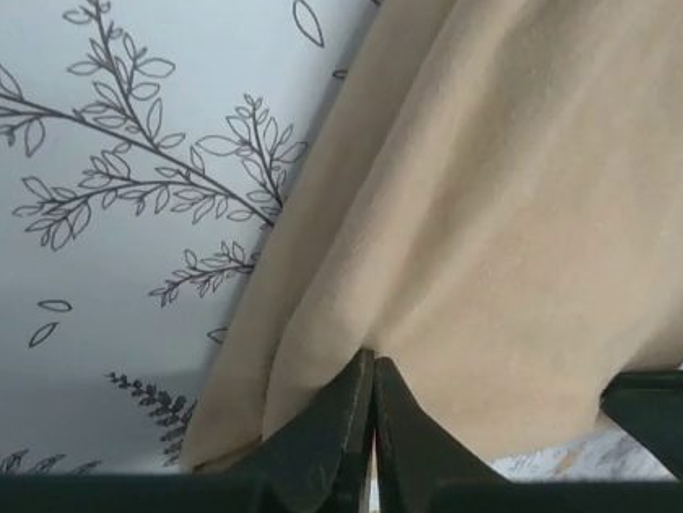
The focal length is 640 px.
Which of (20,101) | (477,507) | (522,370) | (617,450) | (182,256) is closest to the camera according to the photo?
(477,507)

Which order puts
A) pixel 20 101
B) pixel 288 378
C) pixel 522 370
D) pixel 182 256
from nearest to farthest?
pixel 20 101, pixel 182 256, pixel 288 378, pixel 522 370

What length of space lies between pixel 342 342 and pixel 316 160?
3.8cm

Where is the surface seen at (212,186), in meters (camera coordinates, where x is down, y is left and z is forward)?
(-0.011, 0.021, 0.106)

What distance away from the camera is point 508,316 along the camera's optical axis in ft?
0.577

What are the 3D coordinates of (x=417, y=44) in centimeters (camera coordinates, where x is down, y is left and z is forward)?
(-3.7, -1.3, 11.3)

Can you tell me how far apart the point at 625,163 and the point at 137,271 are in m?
0.133

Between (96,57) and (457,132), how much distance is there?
0.219ft

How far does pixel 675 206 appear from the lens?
8.00 inches

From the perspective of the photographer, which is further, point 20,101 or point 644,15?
point 644,15

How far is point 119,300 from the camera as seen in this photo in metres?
0.107

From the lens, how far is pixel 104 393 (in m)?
0.115

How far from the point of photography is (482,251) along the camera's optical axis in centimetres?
14.9

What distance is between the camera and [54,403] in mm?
109

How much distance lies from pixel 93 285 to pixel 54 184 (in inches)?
0.73

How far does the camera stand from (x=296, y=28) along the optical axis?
0.100 metres

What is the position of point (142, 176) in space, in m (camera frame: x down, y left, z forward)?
(-0.012, 0.030, 0.098)

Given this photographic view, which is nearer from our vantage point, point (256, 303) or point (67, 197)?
point (67, 197)

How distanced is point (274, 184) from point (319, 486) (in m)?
0.057

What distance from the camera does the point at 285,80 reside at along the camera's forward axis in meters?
0.103

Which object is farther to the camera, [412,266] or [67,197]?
[412,266]

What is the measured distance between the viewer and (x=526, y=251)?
0.540ft

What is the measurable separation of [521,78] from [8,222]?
0.095 m
